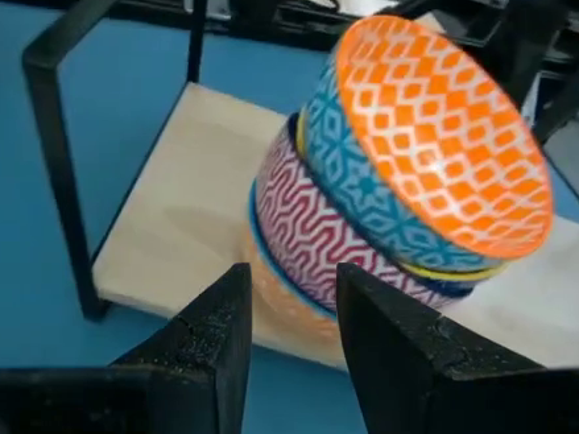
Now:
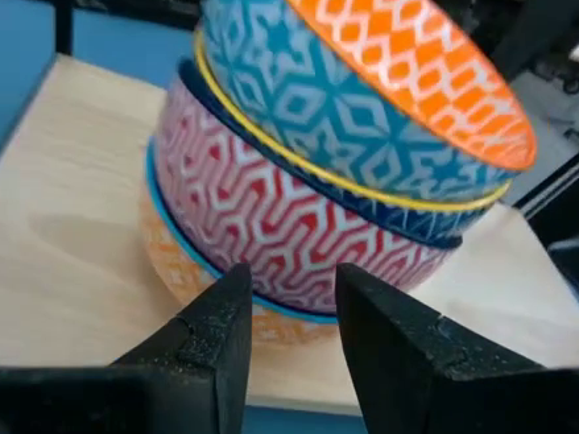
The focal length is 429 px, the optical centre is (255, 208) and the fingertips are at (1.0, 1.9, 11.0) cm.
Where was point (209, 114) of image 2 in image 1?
[306, 173]
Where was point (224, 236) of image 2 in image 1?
[299, 256]
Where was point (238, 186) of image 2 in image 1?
[315, 227]
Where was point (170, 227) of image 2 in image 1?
[257, 243]
